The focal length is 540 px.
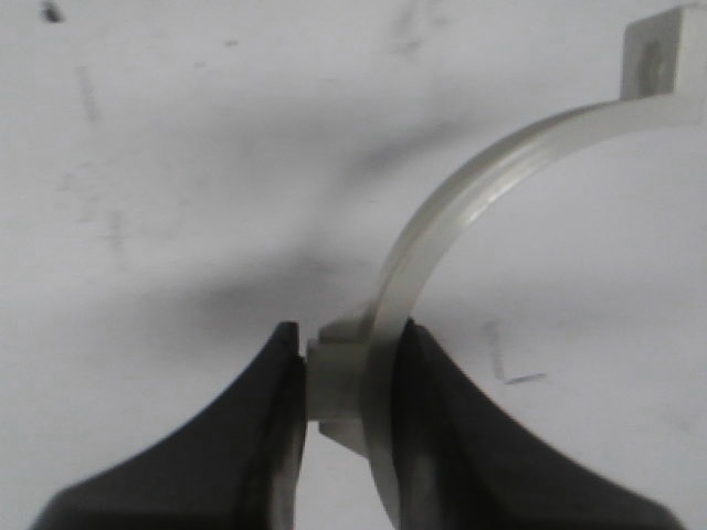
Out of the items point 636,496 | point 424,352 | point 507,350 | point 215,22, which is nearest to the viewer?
point 636,496

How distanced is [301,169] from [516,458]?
149 millimetres

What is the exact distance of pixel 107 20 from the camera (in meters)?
0.190

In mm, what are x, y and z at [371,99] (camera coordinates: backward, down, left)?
(-205, -53, -7)

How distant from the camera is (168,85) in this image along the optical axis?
195mm

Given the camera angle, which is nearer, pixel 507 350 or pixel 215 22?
pixel 215 22

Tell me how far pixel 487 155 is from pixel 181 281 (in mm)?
130

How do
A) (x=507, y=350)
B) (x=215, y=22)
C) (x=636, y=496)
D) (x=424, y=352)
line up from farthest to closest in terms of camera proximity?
1. (x=507, y=350)
2. (x=215, y=22)
3. (x=424, y=352)
4. (x=636, y=496)

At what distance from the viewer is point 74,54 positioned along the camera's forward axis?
0.621 feet

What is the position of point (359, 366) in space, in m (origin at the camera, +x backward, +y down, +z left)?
(-0.118, 0.027, -0.001)

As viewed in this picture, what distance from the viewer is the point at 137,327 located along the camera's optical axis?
0.662 feet

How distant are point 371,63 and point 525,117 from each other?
6.4 cm

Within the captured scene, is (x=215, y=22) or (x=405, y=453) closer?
(x=405, y=453)

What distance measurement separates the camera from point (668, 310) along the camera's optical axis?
0.754 ft

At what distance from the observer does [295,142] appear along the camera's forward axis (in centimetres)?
20.3

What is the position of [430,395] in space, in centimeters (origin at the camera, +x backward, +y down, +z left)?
(-9.3, 2.7, -1.3)

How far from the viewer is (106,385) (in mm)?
202

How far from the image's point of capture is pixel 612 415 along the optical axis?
0.229 meters

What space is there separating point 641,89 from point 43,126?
186 mm

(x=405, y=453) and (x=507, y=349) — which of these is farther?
(x=507, y=349)

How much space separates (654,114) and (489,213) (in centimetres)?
10.2

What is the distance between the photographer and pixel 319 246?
0.208 metres
